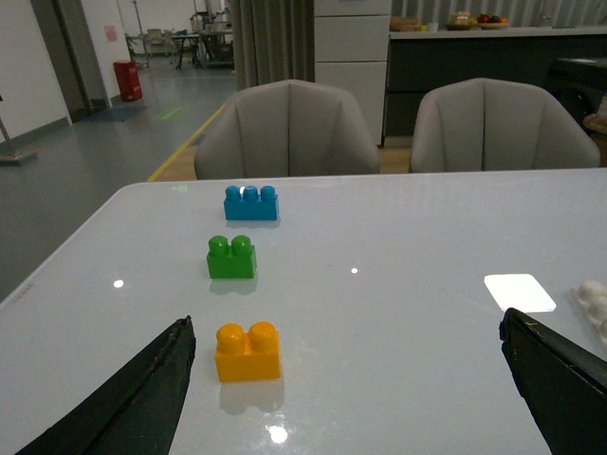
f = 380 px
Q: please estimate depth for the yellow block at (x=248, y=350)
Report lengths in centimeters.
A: 37.5 cm
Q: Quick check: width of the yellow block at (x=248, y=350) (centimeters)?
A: 6.4 cm
